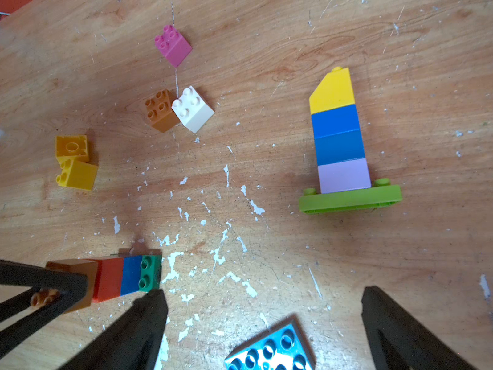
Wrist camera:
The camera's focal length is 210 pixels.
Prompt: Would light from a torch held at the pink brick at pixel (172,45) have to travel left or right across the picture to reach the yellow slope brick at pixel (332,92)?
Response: Right.

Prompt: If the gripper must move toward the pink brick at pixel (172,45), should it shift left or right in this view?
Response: Left.

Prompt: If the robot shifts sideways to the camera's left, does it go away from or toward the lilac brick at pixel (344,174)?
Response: Away from.

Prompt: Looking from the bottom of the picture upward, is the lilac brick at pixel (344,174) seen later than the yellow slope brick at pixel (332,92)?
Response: No.

